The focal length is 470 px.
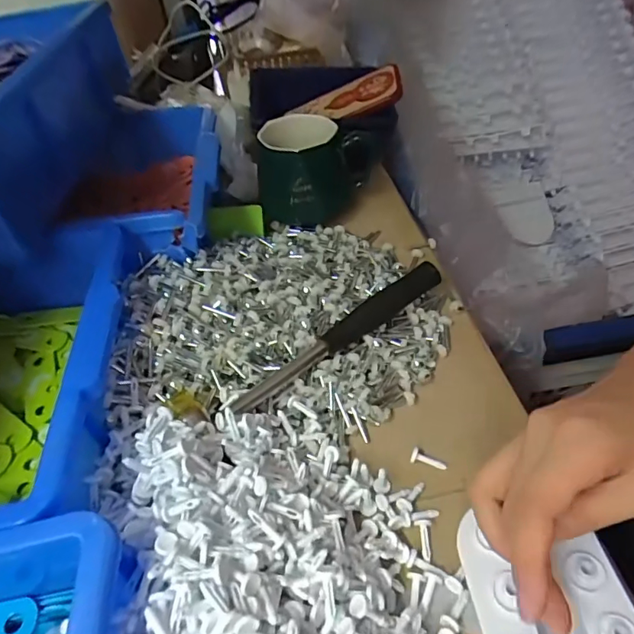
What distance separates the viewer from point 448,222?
1.939ft

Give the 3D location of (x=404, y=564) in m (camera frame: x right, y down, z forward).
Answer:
(0.051, 0.143, 0.275)

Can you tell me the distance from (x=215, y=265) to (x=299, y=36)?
1.431 ft

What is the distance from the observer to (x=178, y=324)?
35.6cm

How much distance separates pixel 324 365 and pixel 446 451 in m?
0.106

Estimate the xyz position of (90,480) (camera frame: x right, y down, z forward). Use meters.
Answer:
(-0.134, 0.097, 0.281)

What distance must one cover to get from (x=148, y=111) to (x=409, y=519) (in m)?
0.496

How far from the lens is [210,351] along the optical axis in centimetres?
33.9

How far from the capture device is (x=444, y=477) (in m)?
0.310

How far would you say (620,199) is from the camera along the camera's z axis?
83.7 cm

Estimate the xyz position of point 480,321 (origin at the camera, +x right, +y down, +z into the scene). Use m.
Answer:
(0.177, 0.005, 0.515)

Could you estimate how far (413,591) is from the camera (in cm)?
26.2

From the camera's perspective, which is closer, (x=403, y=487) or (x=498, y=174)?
(x=403, y=487)

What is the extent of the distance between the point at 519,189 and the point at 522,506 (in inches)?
32.92

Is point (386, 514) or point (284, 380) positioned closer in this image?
point (386, 514)

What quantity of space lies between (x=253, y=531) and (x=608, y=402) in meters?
0.180

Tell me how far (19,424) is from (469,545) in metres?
0.302

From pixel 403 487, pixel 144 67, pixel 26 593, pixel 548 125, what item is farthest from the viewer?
pixel 548 125

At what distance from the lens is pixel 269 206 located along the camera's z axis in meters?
0.498

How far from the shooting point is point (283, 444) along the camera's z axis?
12.45 inches

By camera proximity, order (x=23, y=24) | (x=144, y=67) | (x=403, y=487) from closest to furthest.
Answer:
(x=403, y=487) < (x=23, y=24) < (x=144, y=67)

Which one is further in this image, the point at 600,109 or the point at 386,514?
the point at 600,109

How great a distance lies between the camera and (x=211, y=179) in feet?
1.384
